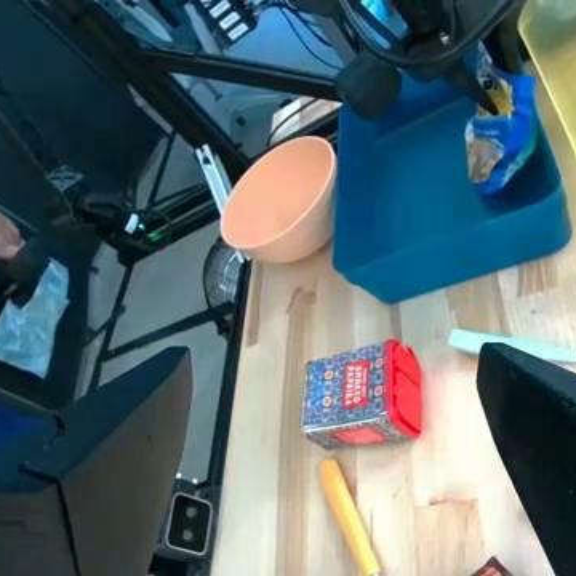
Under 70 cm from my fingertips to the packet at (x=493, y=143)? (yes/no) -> Yes
